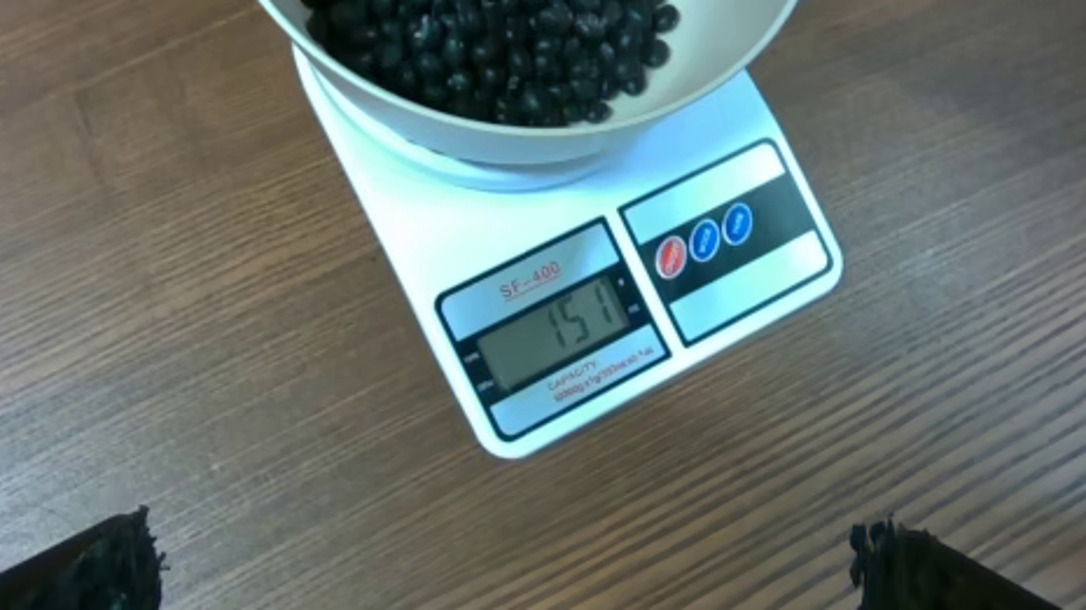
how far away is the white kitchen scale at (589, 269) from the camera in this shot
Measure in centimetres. 26.7 cm
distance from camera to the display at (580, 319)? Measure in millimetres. 267 mm
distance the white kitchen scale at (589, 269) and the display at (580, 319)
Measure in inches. 0.7 in
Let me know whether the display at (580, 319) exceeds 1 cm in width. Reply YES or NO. YES
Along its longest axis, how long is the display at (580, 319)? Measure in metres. 0.051 m
